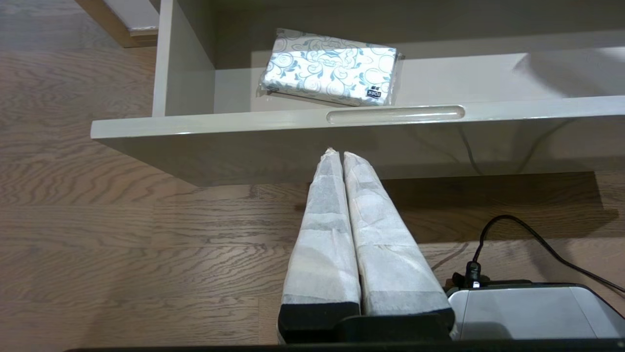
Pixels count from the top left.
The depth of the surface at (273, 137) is 30.4 centimetres.
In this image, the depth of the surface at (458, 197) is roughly 86.1 centimetres.
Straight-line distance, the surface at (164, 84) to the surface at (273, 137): 15.7 centimetres.
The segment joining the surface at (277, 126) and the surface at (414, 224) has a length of 66.1 centimetres.
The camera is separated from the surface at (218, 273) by 84.2 centimetres.
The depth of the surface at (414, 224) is 85.0 centimetres.
